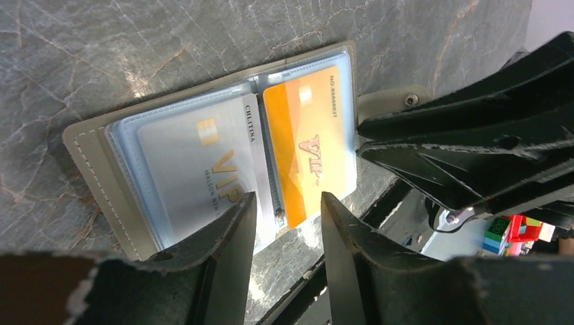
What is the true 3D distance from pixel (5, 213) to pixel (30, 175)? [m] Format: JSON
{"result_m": 0.014}
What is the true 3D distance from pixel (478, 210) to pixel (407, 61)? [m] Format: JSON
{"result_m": 0.130}
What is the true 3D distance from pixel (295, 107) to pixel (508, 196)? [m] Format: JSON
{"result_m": 0.145}
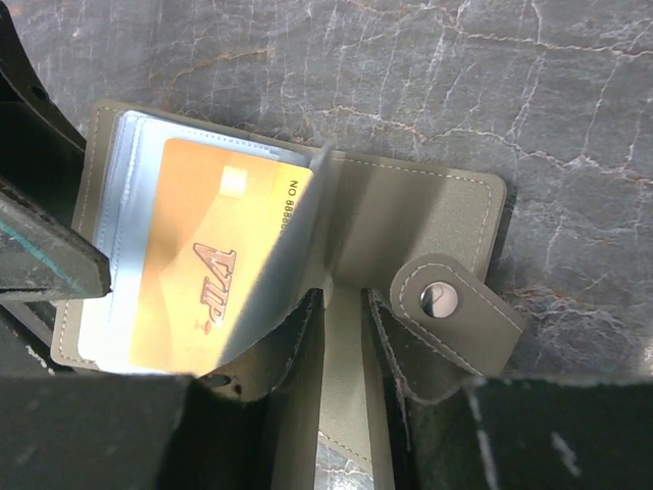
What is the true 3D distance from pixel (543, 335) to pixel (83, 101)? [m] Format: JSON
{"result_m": 0.273}
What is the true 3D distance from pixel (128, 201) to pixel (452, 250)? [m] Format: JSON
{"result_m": 0.116}
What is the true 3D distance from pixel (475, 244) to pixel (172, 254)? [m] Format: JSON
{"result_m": 0.106}
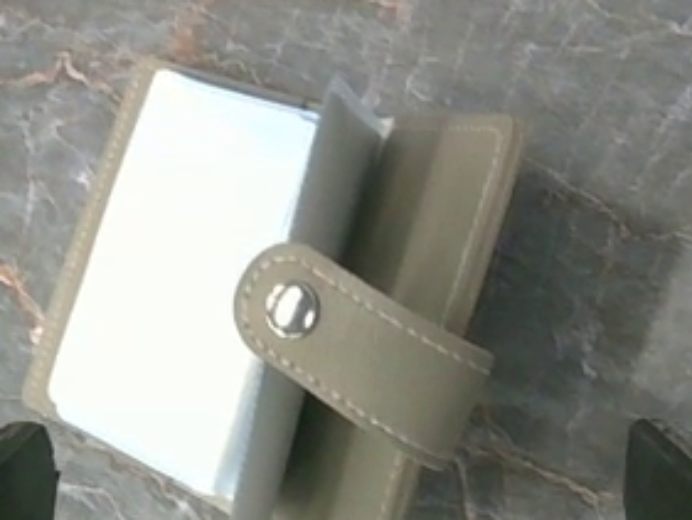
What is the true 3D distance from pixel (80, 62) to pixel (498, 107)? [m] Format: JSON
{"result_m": 0.137}
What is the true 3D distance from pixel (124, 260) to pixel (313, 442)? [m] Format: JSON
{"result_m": 0.099}
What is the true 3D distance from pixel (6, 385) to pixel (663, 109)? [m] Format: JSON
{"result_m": 0.200}
